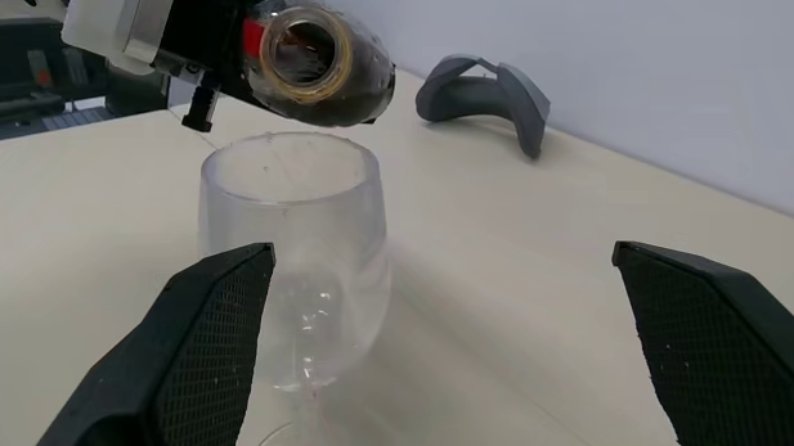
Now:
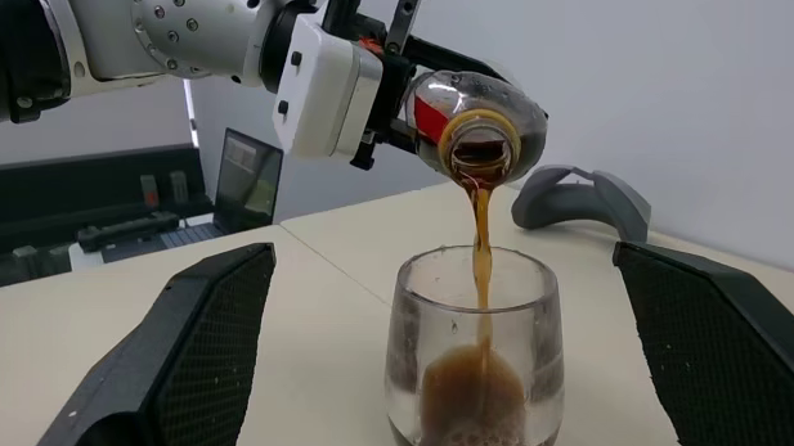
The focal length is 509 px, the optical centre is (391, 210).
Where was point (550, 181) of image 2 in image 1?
[455, 72]
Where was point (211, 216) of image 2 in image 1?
[103, 99]
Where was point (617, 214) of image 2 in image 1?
[517, 110]
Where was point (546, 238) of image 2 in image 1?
[447, 131]
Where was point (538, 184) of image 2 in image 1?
[444, 74]
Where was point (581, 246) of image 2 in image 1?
[481, 140]
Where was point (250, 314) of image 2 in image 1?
on the gripper
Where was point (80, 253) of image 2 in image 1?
out of view
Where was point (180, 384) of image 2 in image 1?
on the gripper
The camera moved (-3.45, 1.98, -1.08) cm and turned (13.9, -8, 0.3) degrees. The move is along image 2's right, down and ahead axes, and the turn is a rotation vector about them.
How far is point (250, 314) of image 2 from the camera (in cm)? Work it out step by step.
Match in image 1: it moves with the camera, so can't triangulate
Depth by eye ~ 8.7 cm
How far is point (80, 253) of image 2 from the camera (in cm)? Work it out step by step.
Match in image 1: out of view, so can't triangulate
Depth by eye ~ 94.1 cm
